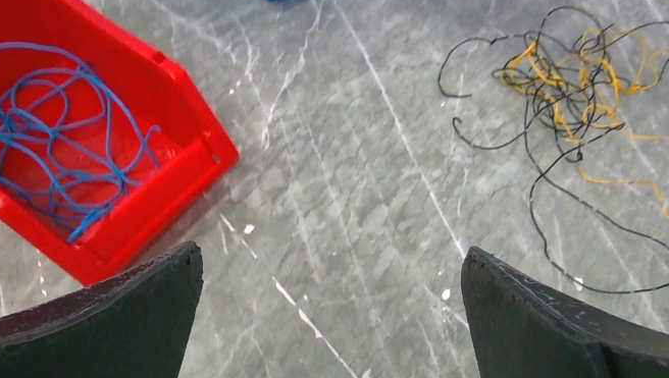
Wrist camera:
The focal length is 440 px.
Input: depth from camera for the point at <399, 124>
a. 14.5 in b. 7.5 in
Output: a.
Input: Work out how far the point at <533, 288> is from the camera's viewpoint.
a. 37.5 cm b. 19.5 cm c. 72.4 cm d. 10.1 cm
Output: d.
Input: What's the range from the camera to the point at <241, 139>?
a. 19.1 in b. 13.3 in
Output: b.
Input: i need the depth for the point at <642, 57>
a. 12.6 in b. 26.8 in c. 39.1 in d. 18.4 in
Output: d.
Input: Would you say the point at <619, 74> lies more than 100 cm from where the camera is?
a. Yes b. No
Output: b.
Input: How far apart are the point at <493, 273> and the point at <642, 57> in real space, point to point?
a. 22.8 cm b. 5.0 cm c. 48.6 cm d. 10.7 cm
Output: c.
